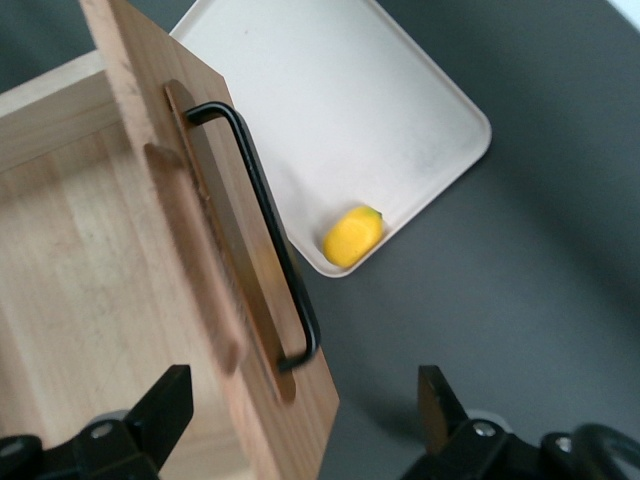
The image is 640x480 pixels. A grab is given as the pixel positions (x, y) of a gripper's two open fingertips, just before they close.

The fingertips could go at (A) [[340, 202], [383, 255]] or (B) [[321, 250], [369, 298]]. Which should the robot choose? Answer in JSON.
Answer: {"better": "A", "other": "slips"}

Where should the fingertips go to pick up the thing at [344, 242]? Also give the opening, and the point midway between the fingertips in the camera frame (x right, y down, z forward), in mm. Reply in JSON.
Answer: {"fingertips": [[335, 213], [374, 256]], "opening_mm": 70, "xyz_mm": [37, -7, 470]}

